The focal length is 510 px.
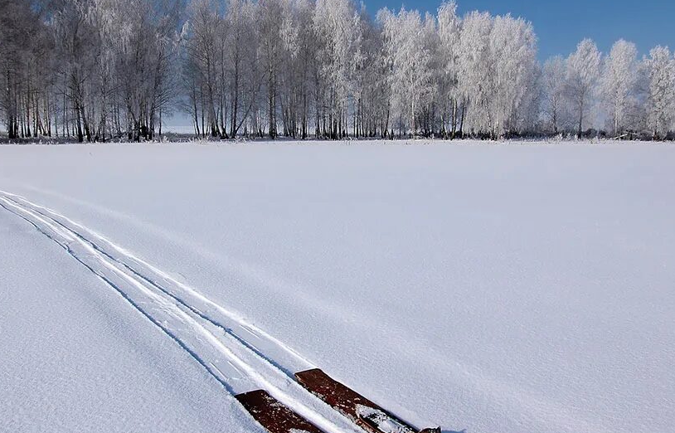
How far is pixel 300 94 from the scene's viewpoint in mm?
38280

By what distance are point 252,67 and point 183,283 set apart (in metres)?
34.1

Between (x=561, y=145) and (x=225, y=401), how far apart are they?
28438 mm

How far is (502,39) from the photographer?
38.1 m

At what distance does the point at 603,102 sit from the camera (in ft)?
141

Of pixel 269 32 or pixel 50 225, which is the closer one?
pixel 50 225

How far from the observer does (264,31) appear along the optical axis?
119 ft

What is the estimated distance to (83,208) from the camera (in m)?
7.01

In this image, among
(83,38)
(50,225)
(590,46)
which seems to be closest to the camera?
(50,225)

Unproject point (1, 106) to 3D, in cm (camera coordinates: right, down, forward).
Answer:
(-2147, -701, 3228)

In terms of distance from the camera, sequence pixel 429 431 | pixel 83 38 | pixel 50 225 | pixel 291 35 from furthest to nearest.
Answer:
1. pixel 291 35
2. pixel 83 38
3. pixel 50 225
4. pixel 429 431

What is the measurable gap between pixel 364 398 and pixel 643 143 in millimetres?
31570

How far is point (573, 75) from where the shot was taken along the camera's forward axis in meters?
43.9

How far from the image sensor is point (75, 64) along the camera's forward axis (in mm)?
28320

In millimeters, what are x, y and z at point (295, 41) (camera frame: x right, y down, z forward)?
(-3022, -12368, 36440)

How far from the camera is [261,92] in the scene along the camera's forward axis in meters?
37.3

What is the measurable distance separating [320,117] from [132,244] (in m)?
35.3

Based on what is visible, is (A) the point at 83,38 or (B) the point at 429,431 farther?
(A) the point at 83,38

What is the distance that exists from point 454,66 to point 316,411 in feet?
131

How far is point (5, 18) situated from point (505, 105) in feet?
104

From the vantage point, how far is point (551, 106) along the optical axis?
45730 millimetres

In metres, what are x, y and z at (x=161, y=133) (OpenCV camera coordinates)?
(-12.00, -5.60, 34.62)
